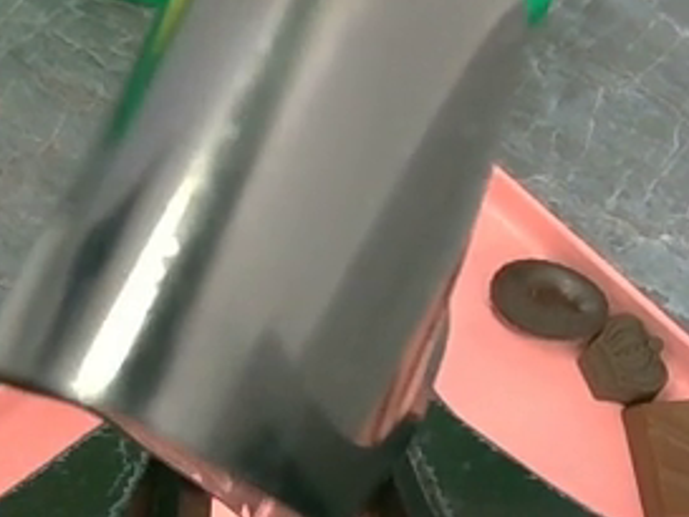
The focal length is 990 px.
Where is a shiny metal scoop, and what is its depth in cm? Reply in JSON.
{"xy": [235, 283], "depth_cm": 8.9}
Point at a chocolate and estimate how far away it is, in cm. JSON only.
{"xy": [672, 457], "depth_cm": 28.7}
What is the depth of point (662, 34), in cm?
37.2
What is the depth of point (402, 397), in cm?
10.7
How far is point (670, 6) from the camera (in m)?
0.378
